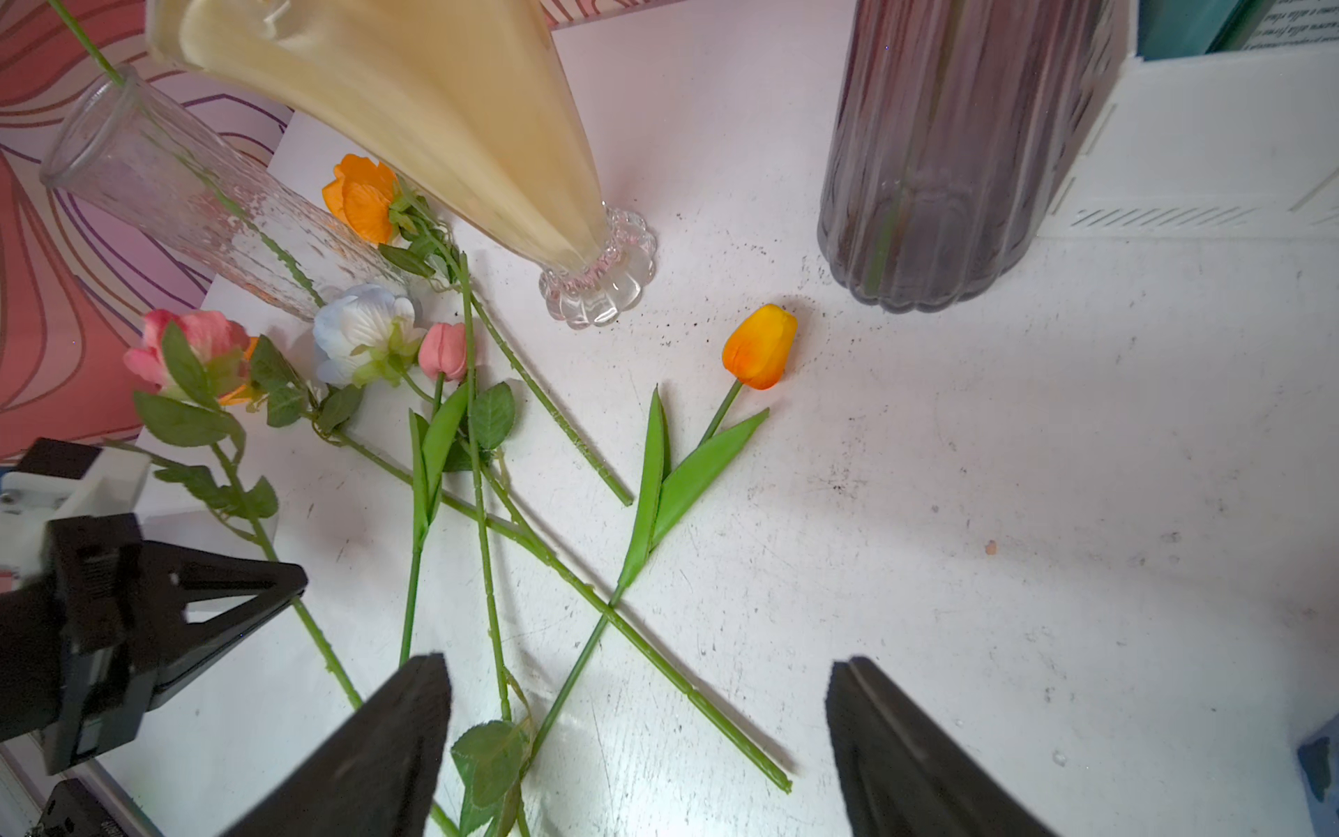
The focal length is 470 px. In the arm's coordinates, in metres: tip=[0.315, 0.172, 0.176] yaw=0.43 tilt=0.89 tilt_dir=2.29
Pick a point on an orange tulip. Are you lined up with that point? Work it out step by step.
Orange tulip: pixel (755, 353)
Spot straight below the gripper: (758, 643)
Gap right in the picture ≈ 0.013 m
Gap up in the picture ≈ 0.139 m
Picture right, in the arm's axes = (cos(yaw), sin(yaw)) = (cos(0.43), sin(0.43)) = (0.909, 0.417)
Picture up, in the arm's axes = (-sin(yaw), cos(yaw)) = (-0.417, 0.909)
Move = gap right * picture right + gap up * picture up = 0.013 * (0.909, 0.417) + 0.139 * (-0.417, 0.909) = (-0.046, 0.132) m
Target = tip + move = (0.315, 0.172) + (-0.046, 0.132) = (0.269, 0.304) m
Length of the move = sqrt((-0.046)^2 + 0.132^2) = 0.140 m
Lined up (within 0.02 m)? 0.140 >= 0.02, so no
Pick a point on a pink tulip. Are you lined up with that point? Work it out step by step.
Pink tulip: pixel (443, 344)
Spot straight below the gripper: (758, 643)
Gap right in the picture ≈ -0.214 m
Gap up in the picture ≈ 0.188 m
Picture right, in the arm's axes = (cos(yaw), sin(yaw)) = (cos(0.43), sin(0.43)) = (0.909, 0.417)
Picture up, in the arm's axes = (-sin(yaw), cos(yaw)) = (-0.417, 0.909)
Move = gap right * picture right + gap up * picture up = -0.214 * (0.909, 0.417) + 0.188 * (-0.417, 0.909) = (-0.273, 0.082) m
Target = tip + move = (0.315, 0.172) + (-0.273, 0.082) = (0.042, 0.254) m
Length of the move = sqrt((-0.273)^2 + 0.082^2) = 0.285 m
Lined up (within 0.02 m)? 0.285 >= 0.02, so no
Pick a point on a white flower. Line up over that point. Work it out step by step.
White flower: pixel (365, 333)
Spot straight below the gripper: (758, 643)
Gap right in the picture ≈ -0.268 m
Gap up in the picture ≈ 0.195 m
Picture right, in the arm's axes = (cos(yaw), sin(yaw)) = (cos(0.43), sin(0.43)) = (0.909, 0.417)
Picture up, in the arm's axes = (-sin(yaw), cos(yaw)) = (-0.417, 0.909)
Move = gap right * picture right + gap up * picture up = -0.268 * (0.909, 0.417) + 0.195 * (-0.417, 0.909) = (-0.325, 0.065) m
Target = tip + move = (0.315, 0.172) + (-0.325, 0.065) = (-0.010, 0.237) m
Length of the move = sqrt((-0.325)^2 + 0.065^2) = 0.331 m
Lined up before moving (within 0.02 m)? 0.331 >= 0.02, so no
